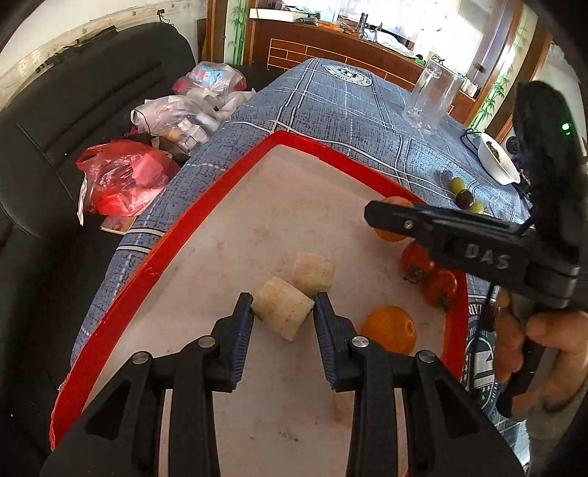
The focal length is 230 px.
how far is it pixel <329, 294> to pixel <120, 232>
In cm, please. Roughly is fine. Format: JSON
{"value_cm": 58}
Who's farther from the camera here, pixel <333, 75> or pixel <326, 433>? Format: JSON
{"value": "pixel <333, 75>"}
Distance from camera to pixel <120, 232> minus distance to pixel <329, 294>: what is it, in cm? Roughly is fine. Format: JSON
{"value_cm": 34}
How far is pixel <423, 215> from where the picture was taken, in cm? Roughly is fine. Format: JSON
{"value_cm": 11}
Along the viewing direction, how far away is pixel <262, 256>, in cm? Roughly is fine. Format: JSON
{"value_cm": 15}
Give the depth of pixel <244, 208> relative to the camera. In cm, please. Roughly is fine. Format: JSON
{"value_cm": 16}
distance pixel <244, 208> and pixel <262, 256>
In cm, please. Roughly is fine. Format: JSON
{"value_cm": 4}
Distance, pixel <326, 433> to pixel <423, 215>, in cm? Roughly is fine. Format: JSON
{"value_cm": 14}
